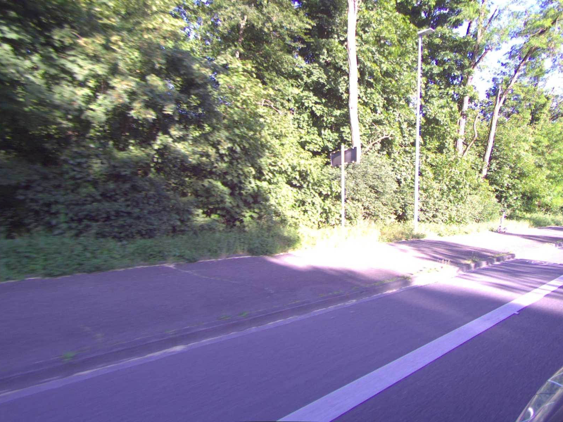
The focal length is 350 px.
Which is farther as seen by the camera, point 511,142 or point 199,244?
point 511,142

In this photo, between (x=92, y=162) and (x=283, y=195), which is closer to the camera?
(x=92, y=162)

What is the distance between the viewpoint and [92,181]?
739 centimetres

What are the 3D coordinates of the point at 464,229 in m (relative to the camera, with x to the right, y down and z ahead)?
(8.78, 0.87, 16.87)

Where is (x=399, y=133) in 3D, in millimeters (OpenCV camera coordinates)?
(5223, -3325, 15456)

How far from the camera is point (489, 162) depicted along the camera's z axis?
88.5ft

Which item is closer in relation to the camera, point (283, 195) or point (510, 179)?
point (283, 195)

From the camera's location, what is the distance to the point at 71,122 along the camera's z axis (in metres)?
6.83

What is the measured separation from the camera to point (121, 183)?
758 cm

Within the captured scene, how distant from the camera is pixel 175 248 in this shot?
758cm

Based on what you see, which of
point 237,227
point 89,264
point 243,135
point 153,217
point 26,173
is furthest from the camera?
point 237,227

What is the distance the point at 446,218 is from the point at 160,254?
15.2 m

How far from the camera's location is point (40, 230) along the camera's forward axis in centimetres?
747

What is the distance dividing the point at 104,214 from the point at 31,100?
2443 millimetres

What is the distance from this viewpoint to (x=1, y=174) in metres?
6.69

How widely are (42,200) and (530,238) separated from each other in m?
18.2

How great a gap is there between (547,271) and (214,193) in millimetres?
8603

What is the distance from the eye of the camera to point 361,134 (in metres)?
16.9

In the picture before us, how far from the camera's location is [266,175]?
10.7 metres

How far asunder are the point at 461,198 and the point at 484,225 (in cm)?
239

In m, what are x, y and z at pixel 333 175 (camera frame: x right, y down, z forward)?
(2.02, -1.32, 13.61)

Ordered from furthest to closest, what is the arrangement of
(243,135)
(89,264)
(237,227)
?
(237,227)
(243,135)
(89,264)

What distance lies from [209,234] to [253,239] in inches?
45.8
